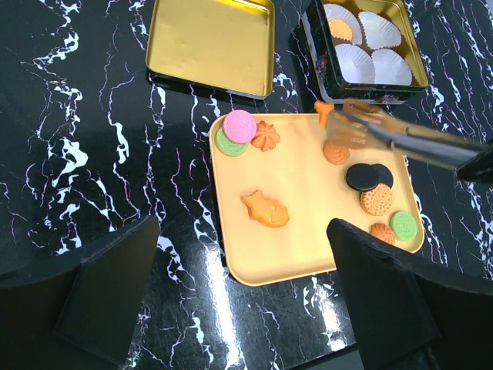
If this photo were flipped top-to-bottom, would the orange cookie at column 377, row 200 be to the right or left of the pink disc?
=> Right
A bar sliding in from the right side of the image would reach which one last, the pink disc or the orange cookie?
=> The pink disc
If the screen darkens row by row starting at the top, which of the orange cookie or the pink disc goes dark first?
=> The pink disc
